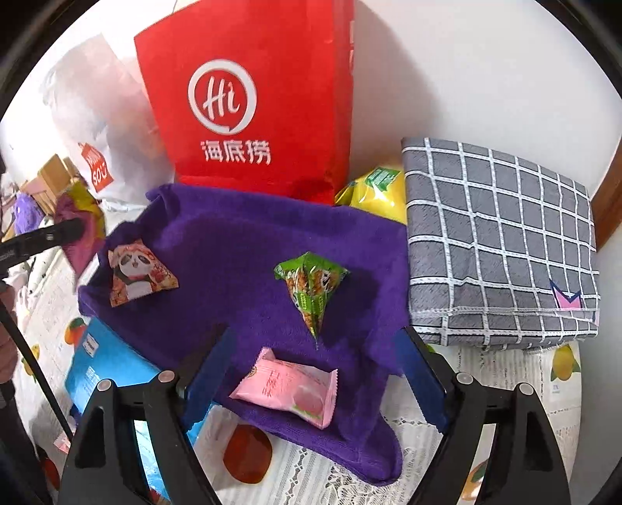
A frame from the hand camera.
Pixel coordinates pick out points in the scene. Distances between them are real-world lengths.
Question: Distance from the spot at (x=143, y=171) to the spot at (x=203, y=359)?
Answer: around 33.1 cm

Question: Depth estimate for the spot at (x=256, y=318), please.
Answer: around 20.7 cm

Question: camera to the spot at (x=147, y=274) distance pls
Answer: around 20.4 cm

Question: I need to know which is nearer the camera, the spot at (x=203, y=359) or the spot at (x=262, y=197).
Answer: the spot at (x=203, y=359)

Question: From this vantage point, how far off is the spot at (x=298, y=231)?
Answer: around 26.3 cm

Question: How distant is the spot at (x=298, y=231) from the spot at (x=189, y=115)?
Answer: around 18.6 cm

Question: Estimate the depth separation of the spot at (x=143, y=171) relative to the spot at (x=189, y=115).
Answer: around 6.6 cm

